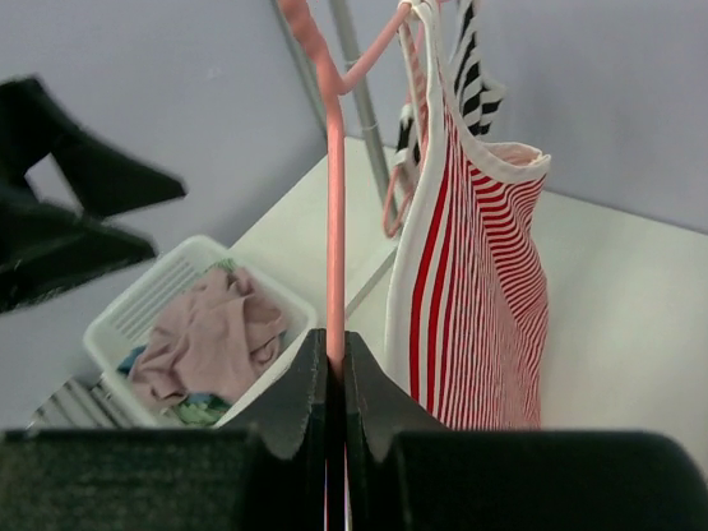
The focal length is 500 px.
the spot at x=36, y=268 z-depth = 25.4 cm.
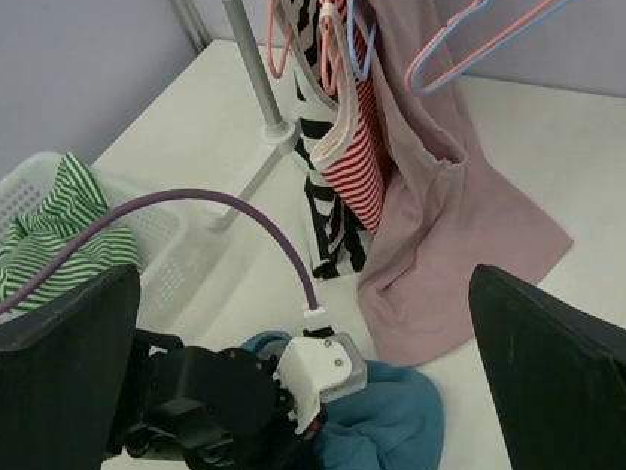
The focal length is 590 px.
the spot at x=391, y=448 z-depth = 56.2 cm.
